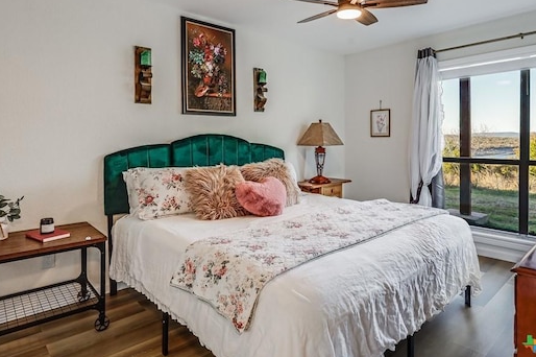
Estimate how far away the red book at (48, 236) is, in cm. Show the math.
Opposite edges: (26, 236), (70, 235)
Physical size ≈ 29.2 cm
Size in the image = sqrt((70 - 26)^2 + (236 - 235)^2) = 44 px
Focal length ≈ 340 px
Depth = focal length * physical size / size in the image = 340 * 29.2 / 44 = 225.6 cm
